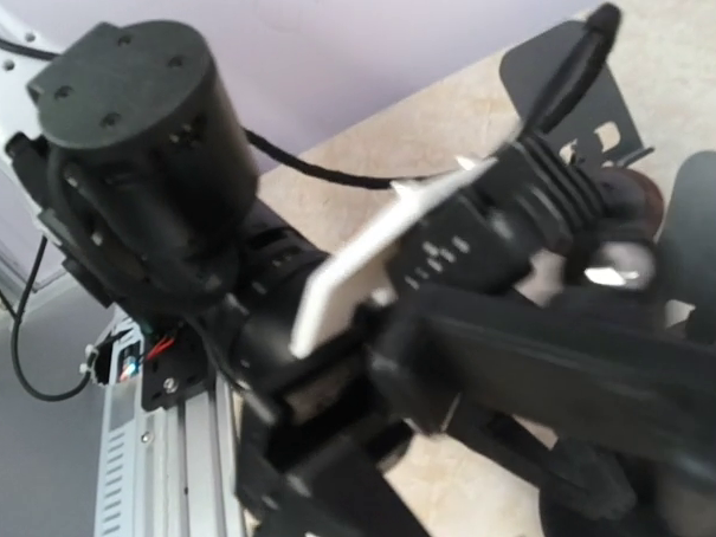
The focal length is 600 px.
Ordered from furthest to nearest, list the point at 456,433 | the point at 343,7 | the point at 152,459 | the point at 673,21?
the point at 343,7, the point at 673,21, the point at 152,459, the point at 456,433

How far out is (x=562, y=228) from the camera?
0.386ft

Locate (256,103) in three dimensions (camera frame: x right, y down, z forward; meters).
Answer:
(-0.116, -0.188, 0.669)

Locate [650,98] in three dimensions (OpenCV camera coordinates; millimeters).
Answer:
(251, -145, 479)

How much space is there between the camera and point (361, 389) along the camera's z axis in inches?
7.29

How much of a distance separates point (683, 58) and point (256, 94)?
44.4 centimetres

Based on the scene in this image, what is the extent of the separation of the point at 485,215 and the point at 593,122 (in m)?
0.281

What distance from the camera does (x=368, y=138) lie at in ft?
2.043

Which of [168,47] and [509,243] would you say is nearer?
[509,243]

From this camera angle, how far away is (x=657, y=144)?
44.0 centimetres

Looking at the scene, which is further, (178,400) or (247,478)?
(178,400)

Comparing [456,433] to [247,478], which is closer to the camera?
[247,478]

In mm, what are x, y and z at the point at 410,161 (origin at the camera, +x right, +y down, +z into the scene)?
(49, -101, 563)

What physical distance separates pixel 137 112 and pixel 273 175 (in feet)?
1.660

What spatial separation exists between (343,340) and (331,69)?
1.776 feet

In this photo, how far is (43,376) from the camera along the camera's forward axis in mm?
588

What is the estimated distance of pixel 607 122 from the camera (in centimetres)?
36.2

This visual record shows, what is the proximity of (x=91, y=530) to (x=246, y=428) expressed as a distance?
1.122ft

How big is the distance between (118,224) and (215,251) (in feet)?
0.115

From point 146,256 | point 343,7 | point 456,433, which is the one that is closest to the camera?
point 146,256

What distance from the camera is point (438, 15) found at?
2.127ft

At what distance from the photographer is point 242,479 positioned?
180 mm

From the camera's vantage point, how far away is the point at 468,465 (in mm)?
336
